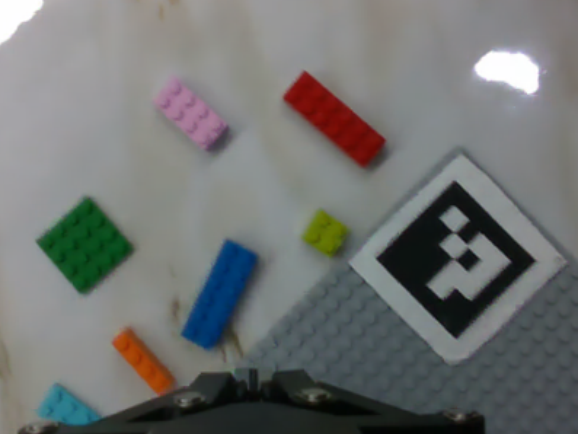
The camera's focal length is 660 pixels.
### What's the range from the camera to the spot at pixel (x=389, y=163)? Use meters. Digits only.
0.302

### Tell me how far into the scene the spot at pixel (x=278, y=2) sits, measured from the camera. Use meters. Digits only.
0.300

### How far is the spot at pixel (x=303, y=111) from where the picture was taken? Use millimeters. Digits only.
295

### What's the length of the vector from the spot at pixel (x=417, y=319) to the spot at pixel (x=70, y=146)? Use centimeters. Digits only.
17.8

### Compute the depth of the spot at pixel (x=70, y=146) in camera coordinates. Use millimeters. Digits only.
302

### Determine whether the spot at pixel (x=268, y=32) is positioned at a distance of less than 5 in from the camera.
no

